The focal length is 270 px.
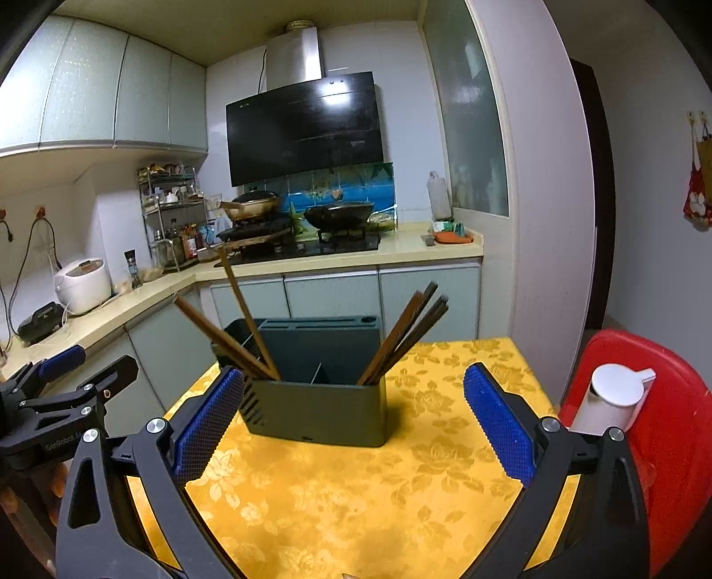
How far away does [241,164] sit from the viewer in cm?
129.9

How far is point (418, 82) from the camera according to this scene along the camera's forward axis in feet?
3.829

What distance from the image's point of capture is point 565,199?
1.849 feet

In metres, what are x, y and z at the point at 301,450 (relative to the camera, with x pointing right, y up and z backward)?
(-0.071, -0.218, -0.326)

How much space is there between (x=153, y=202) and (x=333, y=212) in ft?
3.184

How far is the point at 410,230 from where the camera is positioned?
1438mm

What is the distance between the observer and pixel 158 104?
90.0 centimetres

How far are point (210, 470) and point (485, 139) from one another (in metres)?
1.064

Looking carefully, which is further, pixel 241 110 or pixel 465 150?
pixel 241 110

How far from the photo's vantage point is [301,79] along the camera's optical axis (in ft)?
3.782

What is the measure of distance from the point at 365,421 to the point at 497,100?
31.23 inches

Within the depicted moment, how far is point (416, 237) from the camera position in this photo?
1.198 meters

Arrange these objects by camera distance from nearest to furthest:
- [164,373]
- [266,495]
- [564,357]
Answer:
[266,495] < [564,357] < [164,373]

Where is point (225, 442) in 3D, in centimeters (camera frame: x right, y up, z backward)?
(-19.4, -23.0, -33.8)

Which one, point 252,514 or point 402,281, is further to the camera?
point 402,281

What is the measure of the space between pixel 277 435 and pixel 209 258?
4.058 feet

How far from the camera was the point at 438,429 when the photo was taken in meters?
0.335
